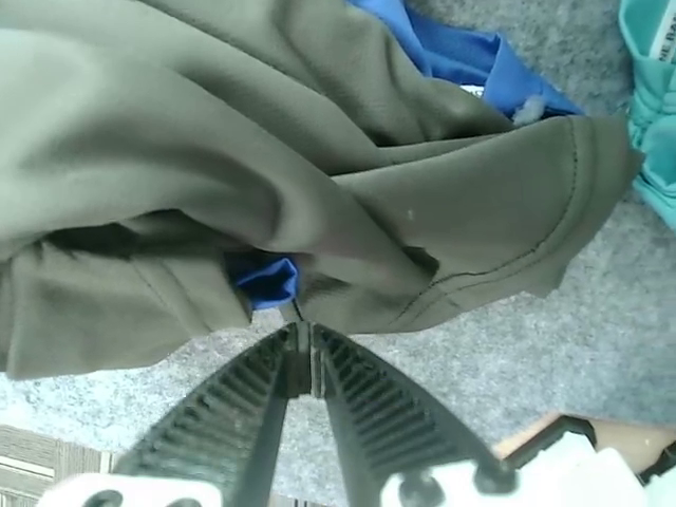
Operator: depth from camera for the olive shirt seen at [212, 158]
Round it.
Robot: I'd estimate 11 cm.
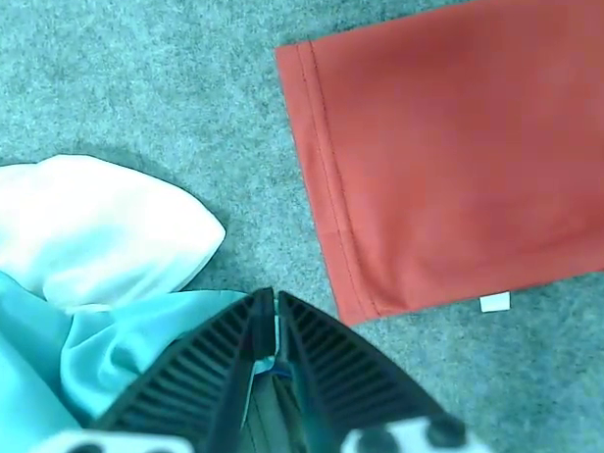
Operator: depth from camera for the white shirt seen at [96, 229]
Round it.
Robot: I'd estimate 24 cm.
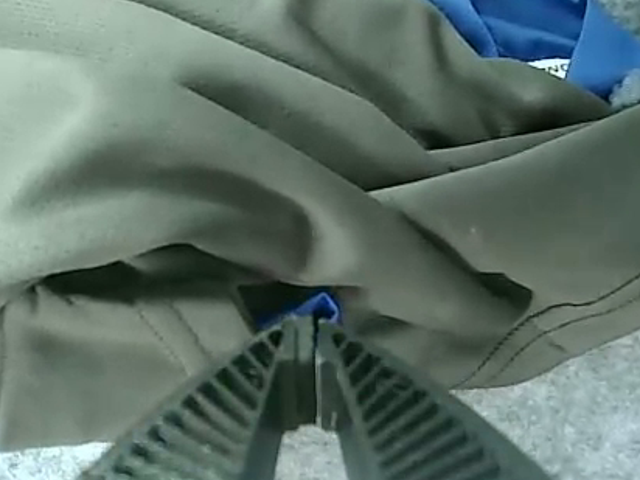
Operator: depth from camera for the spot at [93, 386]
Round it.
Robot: I'd estimate 16 cm.
